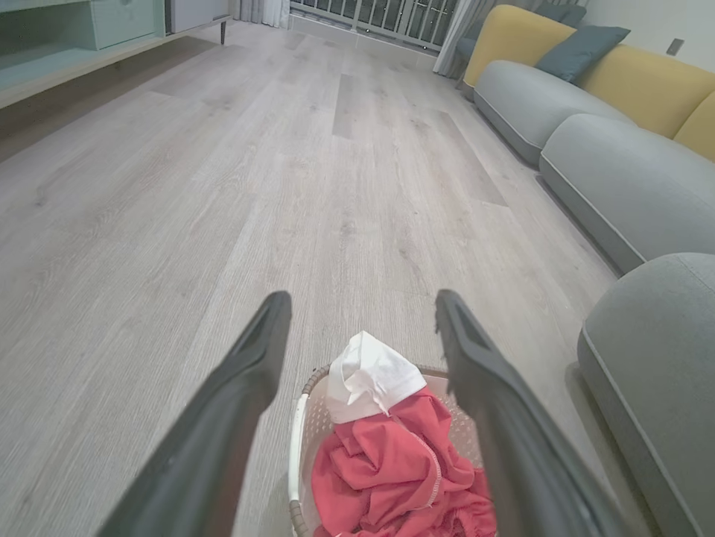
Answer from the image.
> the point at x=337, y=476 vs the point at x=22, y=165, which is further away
The point at x=22, y=165.
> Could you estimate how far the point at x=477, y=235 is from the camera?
1.212 meters.
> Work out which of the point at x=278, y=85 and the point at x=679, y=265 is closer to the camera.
The point at x=679, y=265.
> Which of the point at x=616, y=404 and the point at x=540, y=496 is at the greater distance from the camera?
The point at x=616, y=404.
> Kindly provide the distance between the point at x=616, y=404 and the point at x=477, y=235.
0.687 meters.
